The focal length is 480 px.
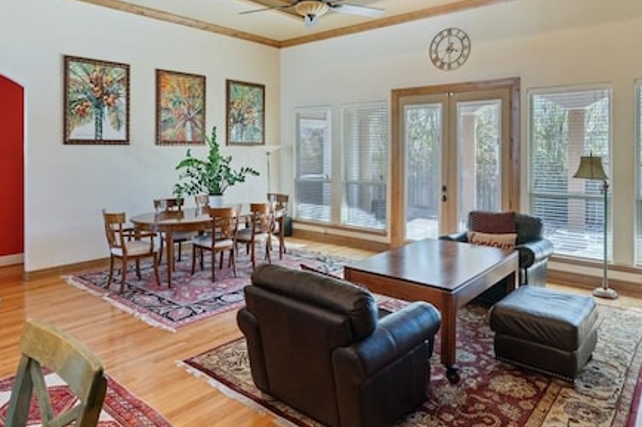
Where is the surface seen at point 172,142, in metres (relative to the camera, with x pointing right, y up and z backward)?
(-2.19, 1.05, -6.99)

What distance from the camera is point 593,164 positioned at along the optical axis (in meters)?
4.94

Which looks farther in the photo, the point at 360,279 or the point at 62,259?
the point at 62,259

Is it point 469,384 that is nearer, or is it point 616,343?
point 469,384

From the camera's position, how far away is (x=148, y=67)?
6.58 metres

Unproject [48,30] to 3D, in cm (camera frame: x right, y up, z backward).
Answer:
(-321, 216, -551)

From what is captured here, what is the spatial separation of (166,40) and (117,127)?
1.50 meters

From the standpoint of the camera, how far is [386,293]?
3502 mm

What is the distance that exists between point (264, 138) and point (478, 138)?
12.3 feet

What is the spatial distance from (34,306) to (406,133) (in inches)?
203

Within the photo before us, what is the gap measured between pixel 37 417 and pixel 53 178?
3739 millimetres

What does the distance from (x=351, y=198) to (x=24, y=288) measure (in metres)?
4.70

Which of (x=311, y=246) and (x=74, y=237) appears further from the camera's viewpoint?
(x=311, y=246)

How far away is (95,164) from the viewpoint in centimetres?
609

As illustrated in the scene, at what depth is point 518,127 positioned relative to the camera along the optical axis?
19.6 ft

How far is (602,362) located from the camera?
351 cm

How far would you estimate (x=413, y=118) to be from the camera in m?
6.99

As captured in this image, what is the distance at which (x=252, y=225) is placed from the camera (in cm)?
604

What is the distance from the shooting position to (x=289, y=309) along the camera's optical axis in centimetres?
253

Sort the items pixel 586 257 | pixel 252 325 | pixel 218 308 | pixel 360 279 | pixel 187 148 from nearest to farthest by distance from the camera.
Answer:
pixel 252 325 < pixel 360 279 < pixel 218 308 < pixel 586 257 < pixel 187 148

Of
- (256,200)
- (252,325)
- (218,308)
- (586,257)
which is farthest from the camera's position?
(256,200)

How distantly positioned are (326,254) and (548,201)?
3.01 m

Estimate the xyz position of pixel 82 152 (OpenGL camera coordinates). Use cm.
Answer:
(-301, 77, -594)
